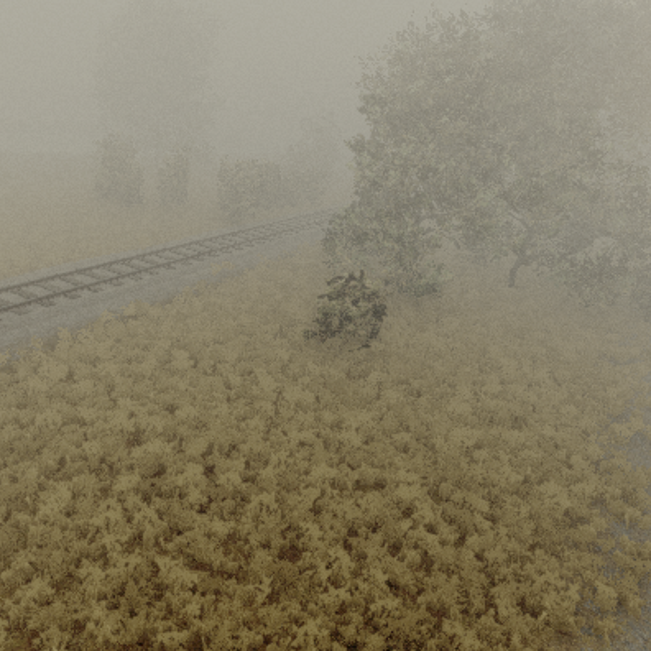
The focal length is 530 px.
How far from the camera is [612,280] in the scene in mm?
26397

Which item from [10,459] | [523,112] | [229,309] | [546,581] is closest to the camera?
[546,581]

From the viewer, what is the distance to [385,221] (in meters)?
21.8

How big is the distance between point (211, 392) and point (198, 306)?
633cm

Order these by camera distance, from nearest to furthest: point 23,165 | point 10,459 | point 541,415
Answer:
point 10,459 < point 541,415 < point 23,165

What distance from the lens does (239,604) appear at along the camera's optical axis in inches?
375

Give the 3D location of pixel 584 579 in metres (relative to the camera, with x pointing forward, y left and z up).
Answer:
(11.19, -5.36, -5.26)

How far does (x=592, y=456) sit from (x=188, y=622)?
1187 centimetres

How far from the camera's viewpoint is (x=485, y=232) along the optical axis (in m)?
24.8

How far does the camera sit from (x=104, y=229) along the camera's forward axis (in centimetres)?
2904

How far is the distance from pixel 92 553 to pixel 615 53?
26.4 m

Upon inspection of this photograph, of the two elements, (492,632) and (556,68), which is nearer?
(492,632)

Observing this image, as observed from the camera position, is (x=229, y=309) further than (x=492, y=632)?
Yes

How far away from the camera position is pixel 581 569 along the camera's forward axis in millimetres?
11301

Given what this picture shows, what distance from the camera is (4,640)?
26.6 ft

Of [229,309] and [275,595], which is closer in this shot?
[275,595]

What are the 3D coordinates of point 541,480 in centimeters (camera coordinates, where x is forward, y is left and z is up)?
(1414, -569, -409)

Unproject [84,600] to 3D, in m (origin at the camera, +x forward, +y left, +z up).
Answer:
(9.16, 4.20, -4.79)

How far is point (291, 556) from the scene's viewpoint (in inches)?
426

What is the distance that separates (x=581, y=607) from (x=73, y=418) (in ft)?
40.6

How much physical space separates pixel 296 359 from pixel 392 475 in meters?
6.40

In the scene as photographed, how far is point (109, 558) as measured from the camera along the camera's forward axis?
9.72m

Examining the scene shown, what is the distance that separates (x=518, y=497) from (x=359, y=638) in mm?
5979
